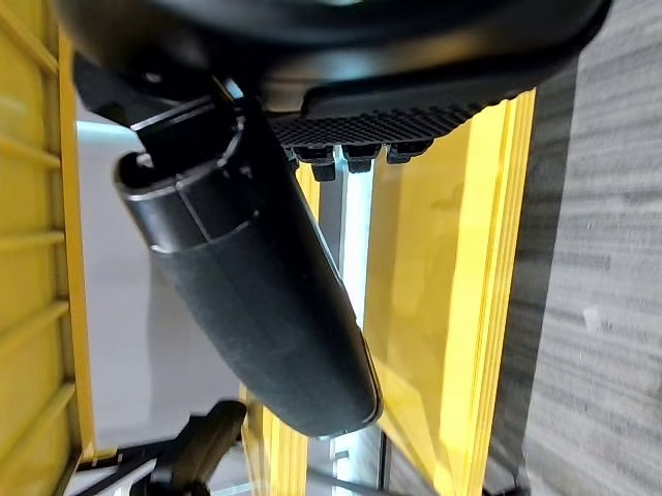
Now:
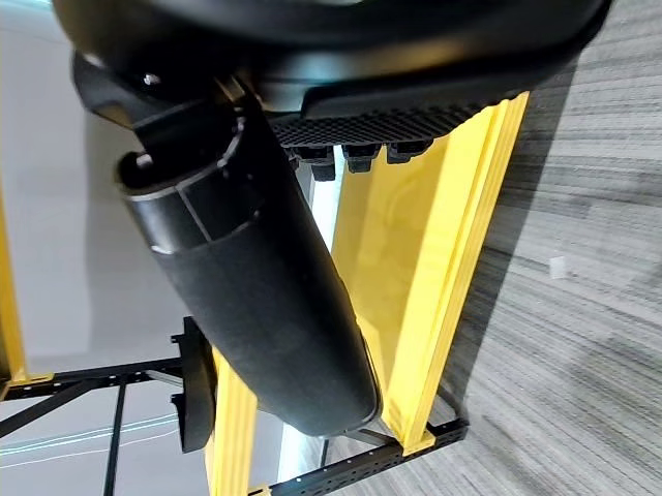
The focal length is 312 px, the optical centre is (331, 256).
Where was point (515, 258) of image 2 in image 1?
[548, 311]
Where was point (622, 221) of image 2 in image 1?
[644, 270]
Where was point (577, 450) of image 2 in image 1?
out of view
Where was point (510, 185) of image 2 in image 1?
[529, 242]
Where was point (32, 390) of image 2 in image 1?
[98, 465]
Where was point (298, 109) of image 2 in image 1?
on the gripper
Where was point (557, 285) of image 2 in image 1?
[595, 336]
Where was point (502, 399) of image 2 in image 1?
[561, 461]
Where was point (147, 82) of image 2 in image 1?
on the gripper
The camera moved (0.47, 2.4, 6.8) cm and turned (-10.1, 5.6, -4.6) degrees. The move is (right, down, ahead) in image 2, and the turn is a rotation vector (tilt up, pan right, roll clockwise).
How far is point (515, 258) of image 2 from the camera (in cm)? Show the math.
Match in image 1: (548, 311)
Lens distortion: small
Without the rotation = (548, 311) rotated by (10.1, -5.6, 4.6) degrees = (500, 269)
Parallax in x = 500 - 515 = -15 px
Pixels from centre = 500 - 331 = 169 px
Depth = (focal length × move right - pixels from centre × move ahead) / parallax = (312 × 0.47 - 169 × 6.8) / (-15) = (146.64 - 1149.2) / (-15) = -1002.56 / (-15) = 66.8 cm
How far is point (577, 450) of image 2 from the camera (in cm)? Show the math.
Match in image 1: out of view, so can't triangulate
Depth by eye ≈ 55.2 cm
